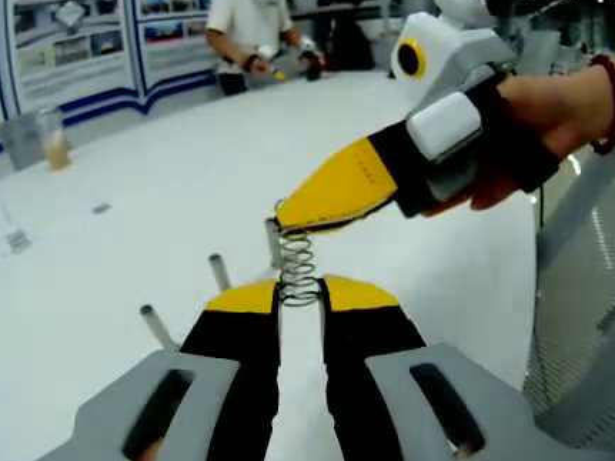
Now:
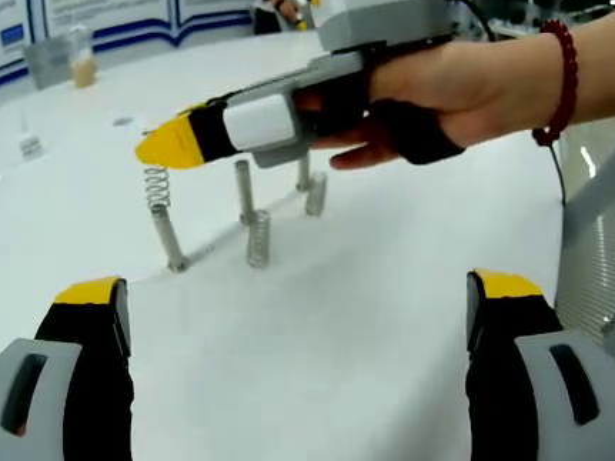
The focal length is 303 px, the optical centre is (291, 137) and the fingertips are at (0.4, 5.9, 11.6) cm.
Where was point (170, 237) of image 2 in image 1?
[161, 331]
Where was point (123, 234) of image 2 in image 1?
[117, 330]
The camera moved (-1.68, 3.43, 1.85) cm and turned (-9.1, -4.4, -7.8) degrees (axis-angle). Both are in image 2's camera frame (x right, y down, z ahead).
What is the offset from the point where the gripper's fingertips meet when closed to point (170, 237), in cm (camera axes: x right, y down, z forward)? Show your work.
Same point in image 1: (161, 331)
Lens distortion: too large to triangulate
Depth by eye ≈ 18.8 cm
Right of the camera ≈ -8.3 cm
Down from the camera ≈ 6.9 cm
From the fingertips = (right, down, depth) − fingertips = (-8.3, 6.9, 18.8) − (0.4, 5.9, 11.6) = (-8.7, 1.0, 7.2) cm
Is that point where the fingertips would close? no
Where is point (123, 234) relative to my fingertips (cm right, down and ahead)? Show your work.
Same point in image 1: (117, 330)
Lens distortion: too large to triangulate
Depth by eye ≈ 23.1 cm
Right of the camera ≈ -15.0 cm
Down from the camera ≈ 8.7 cm
From the fingertips = (right, down, depth) − fingertips = (-15.0, 8.7, 23.1) − (0.4, 5.9, 11.6) = (-15.4, 2.8, 11.5) cm
Is that point where the fingertips would close? no
